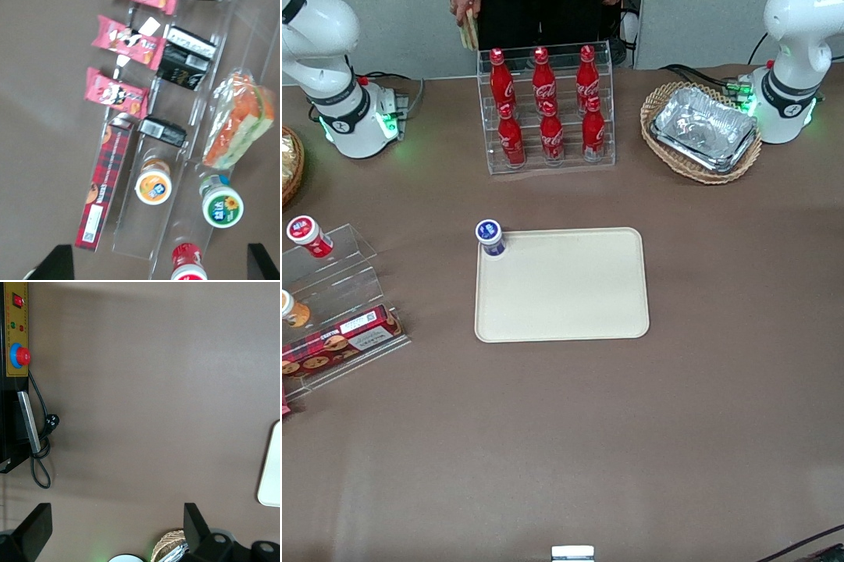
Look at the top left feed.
**how much to move the arm left or right and up or down so it lines up with the sandwich at (238, 120)**
80 mm right and 55 mm up, then it's aligned.

**Give the along-axis distance from the fingertip plane to the sandwich at (238, 120).**
Close to 225 mm.

